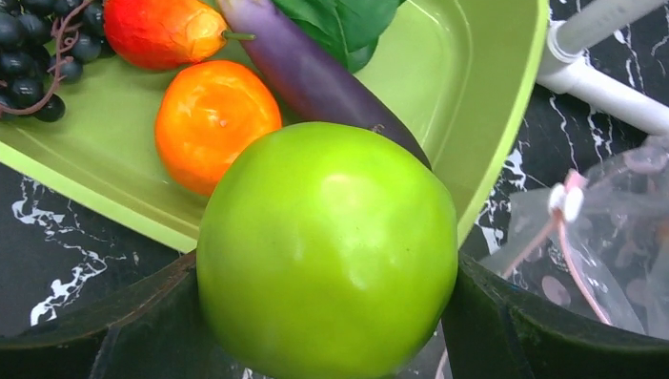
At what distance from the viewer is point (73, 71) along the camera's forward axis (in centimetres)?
26.1

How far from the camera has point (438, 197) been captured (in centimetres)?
11.3

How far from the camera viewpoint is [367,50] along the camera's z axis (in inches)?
11.74

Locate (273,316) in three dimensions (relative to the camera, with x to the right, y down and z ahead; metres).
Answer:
(-0.014, 0.030, 0.095)

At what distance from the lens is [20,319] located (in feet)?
0.844

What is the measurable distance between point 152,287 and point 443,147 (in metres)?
0.254

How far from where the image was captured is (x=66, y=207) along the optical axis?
0.892 ft

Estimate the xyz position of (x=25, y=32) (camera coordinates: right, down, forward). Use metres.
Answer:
(-0.172, -0.087, 0.230)

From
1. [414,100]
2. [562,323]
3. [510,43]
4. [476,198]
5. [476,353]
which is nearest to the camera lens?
[562,323]

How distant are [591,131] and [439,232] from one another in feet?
1.088

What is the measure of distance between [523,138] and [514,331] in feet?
0.996

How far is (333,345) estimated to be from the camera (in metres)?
0.095

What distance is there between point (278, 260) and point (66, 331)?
4.2 cm

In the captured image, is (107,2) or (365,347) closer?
(365,347)

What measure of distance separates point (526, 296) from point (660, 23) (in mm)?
446

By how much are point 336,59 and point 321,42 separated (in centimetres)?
1.4

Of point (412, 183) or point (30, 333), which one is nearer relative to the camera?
point (30, 333)

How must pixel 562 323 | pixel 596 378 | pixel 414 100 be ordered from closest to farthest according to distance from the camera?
1. pixel 596 378
2. pixel 562 323
3. pixel 414 100

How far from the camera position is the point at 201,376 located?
0.117 meters

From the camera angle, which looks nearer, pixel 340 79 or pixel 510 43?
pixel 340 79

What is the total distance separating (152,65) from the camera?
0.256 m

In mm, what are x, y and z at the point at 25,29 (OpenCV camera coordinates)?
(-172, -89, 230)

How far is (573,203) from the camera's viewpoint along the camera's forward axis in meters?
0.184
